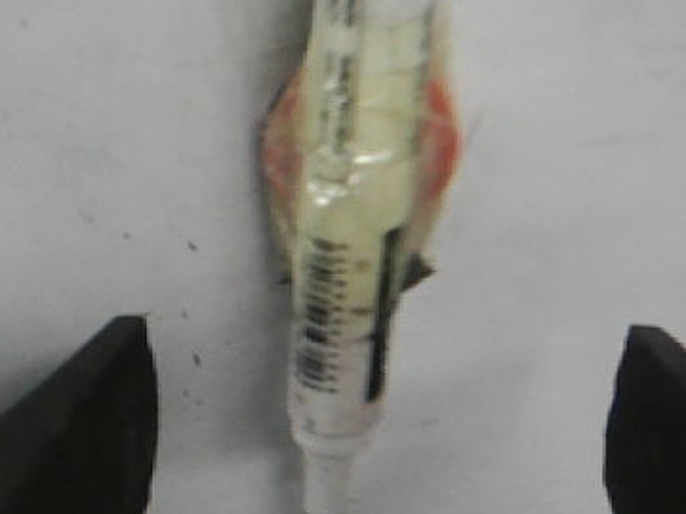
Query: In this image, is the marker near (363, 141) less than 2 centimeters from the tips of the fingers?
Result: no
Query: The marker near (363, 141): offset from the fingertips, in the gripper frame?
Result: left: 0.3 centimeters, then up: 2.5 centimeters, then forward: 1.9 centimeters
